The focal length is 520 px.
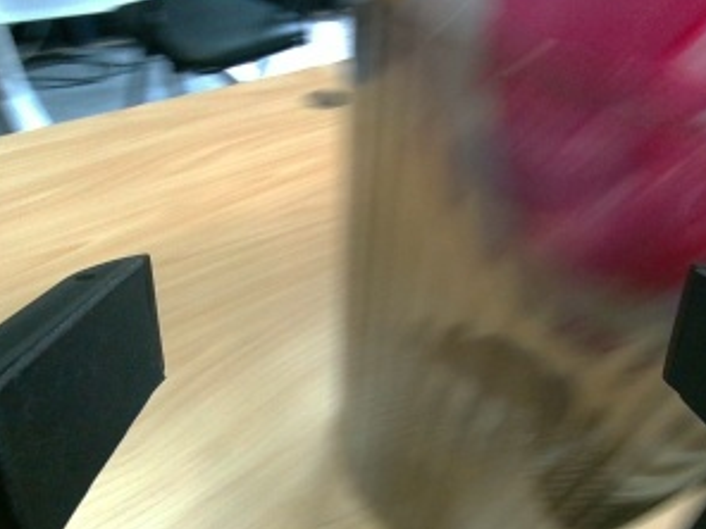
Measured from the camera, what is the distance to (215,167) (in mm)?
498

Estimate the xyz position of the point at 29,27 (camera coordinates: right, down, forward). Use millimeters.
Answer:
(-1179, -867, 1896)

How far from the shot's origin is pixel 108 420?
0.074 m

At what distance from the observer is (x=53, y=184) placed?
46.0 centimetres

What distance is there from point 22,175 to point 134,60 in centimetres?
179.7

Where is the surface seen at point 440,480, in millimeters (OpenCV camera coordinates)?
(35, 86, 205)

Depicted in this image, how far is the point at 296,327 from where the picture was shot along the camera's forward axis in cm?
36.4

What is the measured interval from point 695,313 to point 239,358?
29.5cm

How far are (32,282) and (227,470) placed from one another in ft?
0.685

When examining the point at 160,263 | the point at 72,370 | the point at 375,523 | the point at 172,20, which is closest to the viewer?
the point at 72,370

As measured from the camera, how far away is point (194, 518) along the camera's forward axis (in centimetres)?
26.7

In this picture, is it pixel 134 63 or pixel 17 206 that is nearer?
pixel 17 206

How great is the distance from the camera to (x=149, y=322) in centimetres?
8.5

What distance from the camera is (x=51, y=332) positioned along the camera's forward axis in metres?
0.063

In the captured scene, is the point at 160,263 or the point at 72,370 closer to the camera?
the point at 72,370

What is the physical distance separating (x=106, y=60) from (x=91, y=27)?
15.5 cm

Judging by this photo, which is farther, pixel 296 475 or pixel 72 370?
pixel 296 475

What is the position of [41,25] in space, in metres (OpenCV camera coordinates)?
(-1.154, -0.889, 1.925)

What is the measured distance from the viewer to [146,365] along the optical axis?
0.278ft

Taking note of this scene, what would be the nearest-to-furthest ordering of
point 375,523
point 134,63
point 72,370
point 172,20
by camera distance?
point 72,370, point 375,523, point 172,20, point 134,63

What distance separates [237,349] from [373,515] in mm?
138

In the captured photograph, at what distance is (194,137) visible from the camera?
1.763 feet

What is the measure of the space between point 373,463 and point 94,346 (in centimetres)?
19.7
